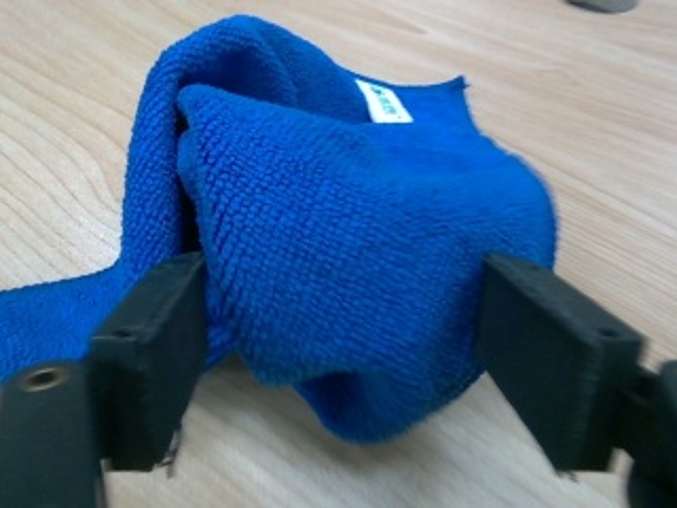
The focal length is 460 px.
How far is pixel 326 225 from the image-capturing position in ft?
0.29

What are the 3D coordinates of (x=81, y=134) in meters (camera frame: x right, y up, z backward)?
(-0.117, 0.055, -0.201)

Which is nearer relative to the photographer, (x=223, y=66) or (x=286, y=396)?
(x=223, y=66)

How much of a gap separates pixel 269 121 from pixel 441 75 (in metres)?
0.17

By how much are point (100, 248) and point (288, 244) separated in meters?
0.11

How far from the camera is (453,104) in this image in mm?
218

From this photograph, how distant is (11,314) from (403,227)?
0.407ft

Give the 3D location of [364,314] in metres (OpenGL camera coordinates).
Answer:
(0.005, -0.012, -0.091)

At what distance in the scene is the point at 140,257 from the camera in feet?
0.34

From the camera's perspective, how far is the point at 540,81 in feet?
0.78

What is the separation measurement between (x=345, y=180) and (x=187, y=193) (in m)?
0.04

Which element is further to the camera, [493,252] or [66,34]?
[66,34]

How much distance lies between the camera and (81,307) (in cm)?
14.0

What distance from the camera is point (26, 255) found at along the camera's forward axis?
6.41 inches

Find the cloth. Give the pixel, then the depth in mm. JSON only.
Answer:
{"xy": [354, 212], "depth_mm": 90}

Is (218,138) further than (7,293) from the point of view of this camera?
No

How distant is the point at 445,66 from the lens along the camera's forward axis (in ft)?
0.80

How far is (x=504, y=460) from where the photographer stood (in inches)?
5.27
